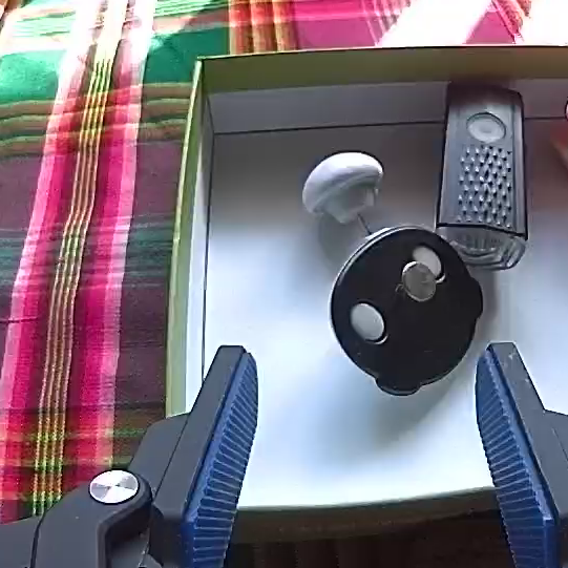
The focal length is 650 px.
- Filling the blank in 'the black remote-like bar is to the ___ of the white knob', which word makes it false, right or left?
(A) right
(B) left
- (B) left
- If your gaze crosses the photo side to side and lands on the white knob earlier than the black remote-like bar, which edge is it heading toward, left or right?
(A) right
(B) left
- (A) right
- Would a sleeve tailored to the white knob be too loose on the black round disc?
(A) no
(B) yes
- (A) no
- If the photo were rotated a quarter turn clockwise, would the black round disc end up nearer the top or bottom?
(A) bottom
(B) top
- (A) bottom
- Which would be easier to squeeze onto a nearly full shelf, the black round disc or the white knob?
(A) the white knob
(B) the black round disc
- (A) the white knob
